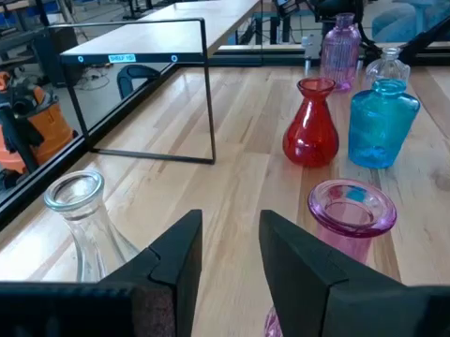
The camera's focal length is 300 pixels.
Sideways distance, fingertips to the blue vase at [385, 108]? Tell me briefly.
About 185 mm right.
sideways move needed to align with the red vase at [310, 140]? Tell me briefly.
It's 113 mm right.
In gripper-forward terms, how far away is the red vase at [310, 140] from the tips? Tell me briefly.
Something like 260 mm.
